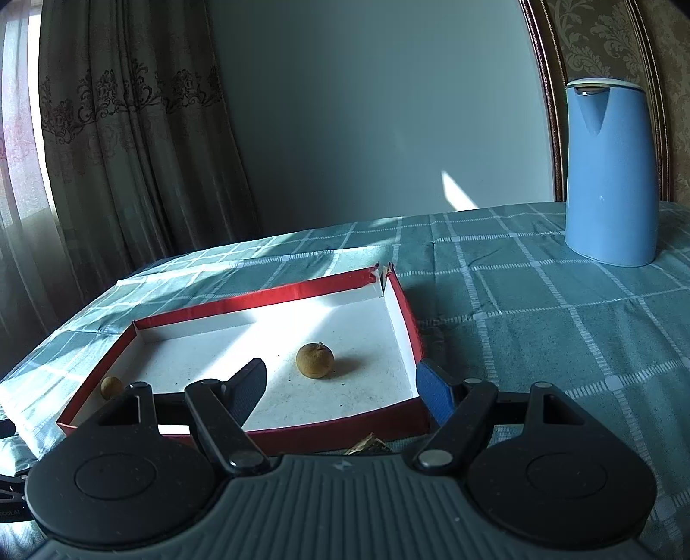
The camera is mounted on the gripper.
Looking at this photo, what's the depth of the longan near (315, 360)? Estimated at 24.3 centimetres.
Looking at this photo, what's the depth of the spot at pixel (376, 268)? Estimated at 33.9 centimetres.
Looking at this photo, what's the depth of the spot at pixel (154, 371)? Estimated at 29.8 centimetres.
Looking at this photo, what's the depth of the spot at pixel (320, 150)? Estimated at 116.0 centimetres.
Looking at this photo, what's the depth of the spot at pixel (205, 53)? Estimated at 107.3 centimetres.
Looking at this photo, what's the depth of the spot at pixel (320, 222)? Estimated at 131.1 centimetres.
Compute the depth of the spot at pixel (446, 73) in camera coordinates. It's 82.3 centimetres away.
